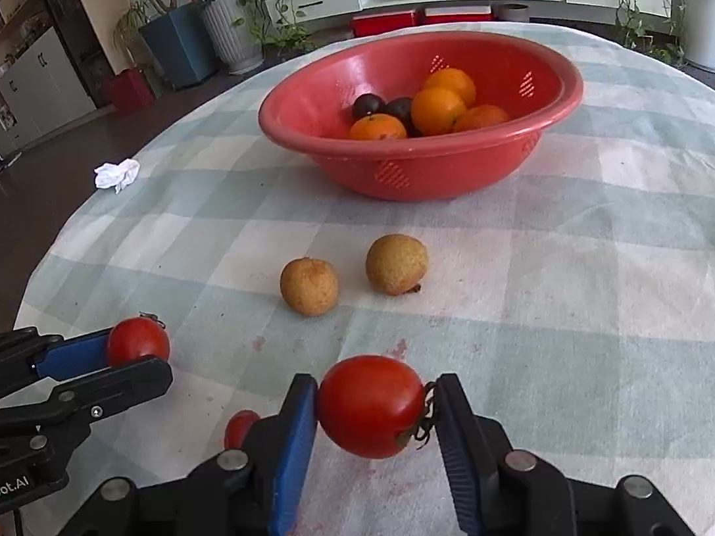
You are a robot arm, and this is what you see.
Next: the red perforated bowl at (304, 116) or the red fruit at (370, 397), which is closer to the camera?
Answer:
red fruit
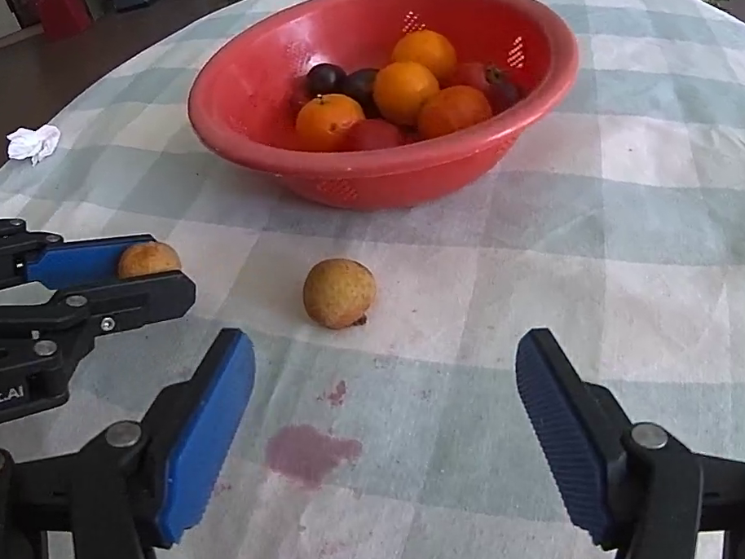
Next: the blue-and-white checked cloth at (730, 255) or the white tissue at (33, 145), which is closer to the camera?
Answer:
blue-and-white checked cloth
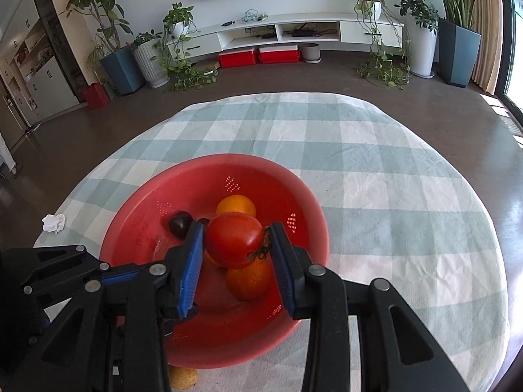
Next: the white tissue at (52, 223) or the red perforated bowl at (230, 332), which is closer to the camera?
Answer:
red perforated bowl
